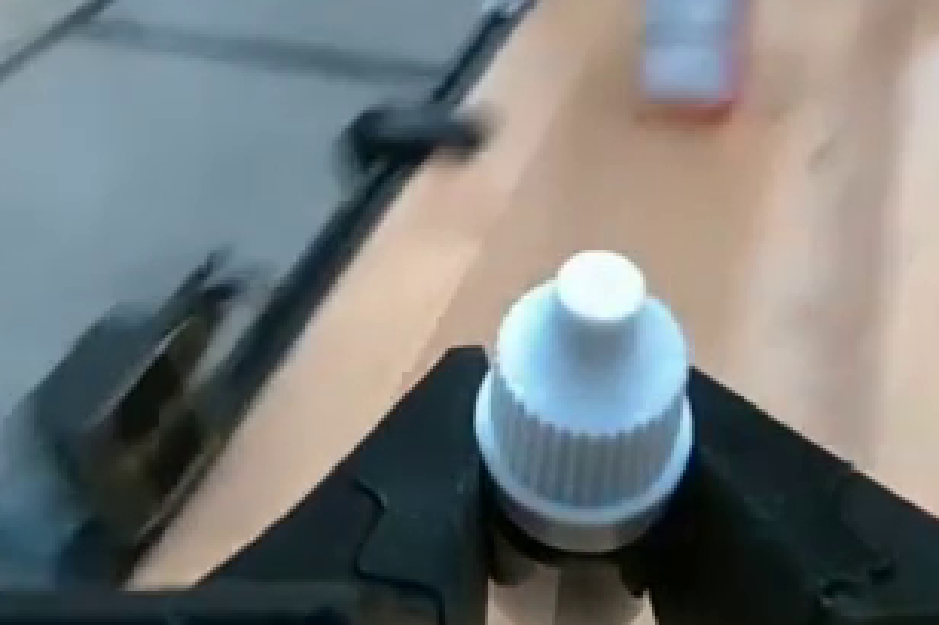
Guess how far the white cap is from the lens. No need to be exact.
The distance between the lens and the white cap is 8 cm.
